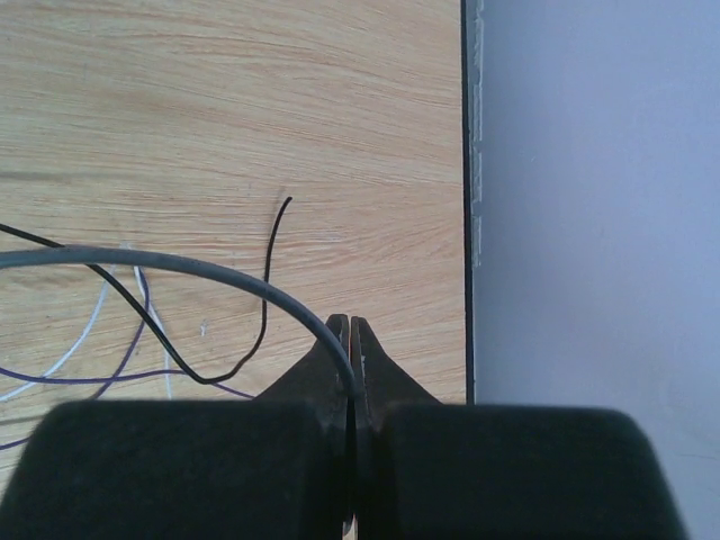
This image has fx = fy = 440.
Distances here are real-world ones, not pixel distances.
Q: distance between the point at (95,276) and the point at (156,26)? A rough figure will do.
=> Roughly 0.13 m.
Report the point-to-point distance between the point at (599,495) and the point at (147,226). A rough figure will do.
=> Around 0.24 m, point to point.
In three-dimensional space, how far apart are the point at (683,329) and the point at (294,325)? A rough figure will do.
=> Somewhere around 0.29 m.
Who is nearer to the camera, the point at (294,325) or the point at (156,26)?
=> The point at (156,26) is closer.
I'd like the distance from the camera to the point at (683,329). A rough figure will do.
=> It's roughly 0.33 m from the lens.
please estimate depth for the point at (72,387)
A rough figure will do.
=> Close to 0.22 m.
